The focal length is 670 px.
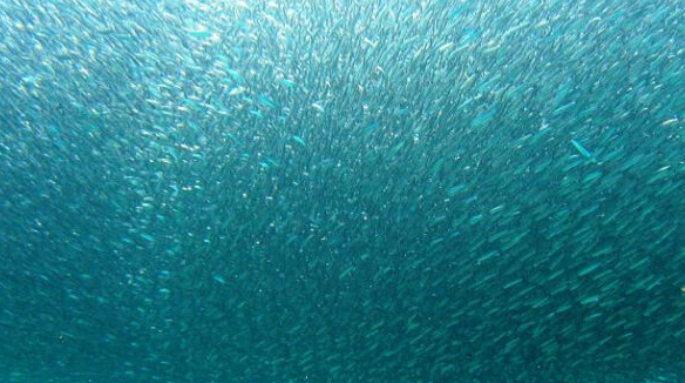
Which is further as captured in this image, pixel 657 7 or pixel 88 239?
pixel 88 239

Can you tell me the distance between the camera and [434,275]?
6.78 m

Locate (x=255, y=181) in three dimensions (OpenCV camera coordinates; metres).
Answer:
(-0.87, -0.12, 7.08)

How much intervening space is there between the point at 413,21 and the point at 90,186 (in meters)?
3.93

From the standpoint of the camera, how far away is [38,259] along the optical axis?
8.21m

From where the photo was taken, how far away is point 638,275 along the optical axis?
6.40 metres

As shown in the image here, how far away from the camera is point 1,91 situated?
7880mm

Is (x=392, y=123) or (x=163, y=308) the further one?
(x=163, y=308)

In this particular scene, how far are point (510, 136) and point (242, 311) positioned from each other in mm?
3574

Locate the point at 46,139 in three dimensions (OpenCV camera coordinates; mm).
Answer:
(-3160, -591, 7724)

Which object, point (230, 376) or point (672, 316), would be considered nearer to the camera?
point (672, 316)

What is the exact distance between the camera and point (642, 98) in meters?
6.08

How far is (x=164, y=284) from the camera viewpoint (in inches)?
314

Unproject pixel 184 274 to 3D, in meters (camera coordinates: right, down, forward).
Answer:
(-1.70, 0.89, 7.80)

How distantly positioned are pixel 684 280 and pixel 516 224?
1804 mm

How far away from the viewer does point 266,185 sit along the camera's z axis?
7040mm

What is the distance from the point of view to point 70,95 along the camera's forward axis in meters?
7.54

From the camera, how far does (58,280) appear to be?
8.29 metres

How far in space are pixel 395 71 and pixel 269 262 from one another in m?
2.44

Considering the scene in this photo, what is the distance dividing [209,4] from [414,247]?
3479 mm

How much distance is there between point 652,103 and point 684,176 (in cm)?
77
